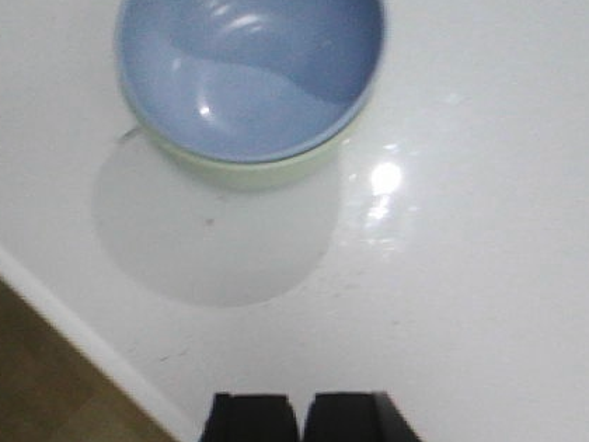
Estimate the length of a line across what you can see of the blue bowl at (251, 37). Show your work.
Real size ≈ 13.1 cm
Edges: (117, 50), (380, 50)
Size in the image = 380 - 117 = 263 px
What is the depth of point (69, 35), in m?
0.433
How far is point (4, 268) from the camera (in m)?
0.371
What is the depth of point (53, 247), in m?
0.375
